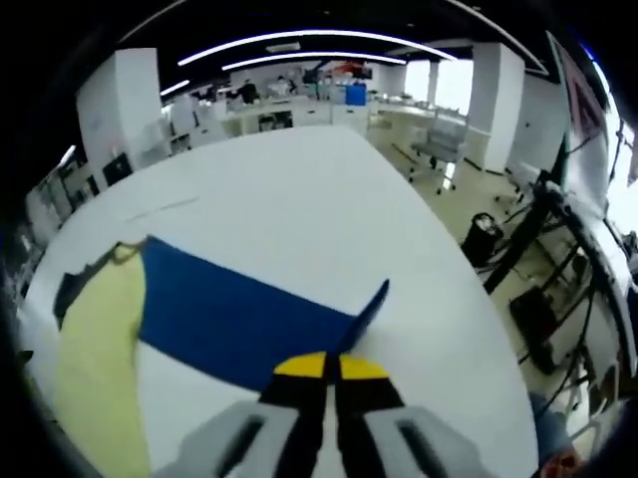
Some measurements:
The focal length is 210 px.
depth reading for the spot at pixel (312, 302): 21.2 centimetres
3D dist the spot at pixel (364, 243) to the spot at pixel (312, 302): 11.3 centimetres
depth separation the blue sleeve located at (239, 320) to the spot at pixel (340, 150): 34.8 centimetres
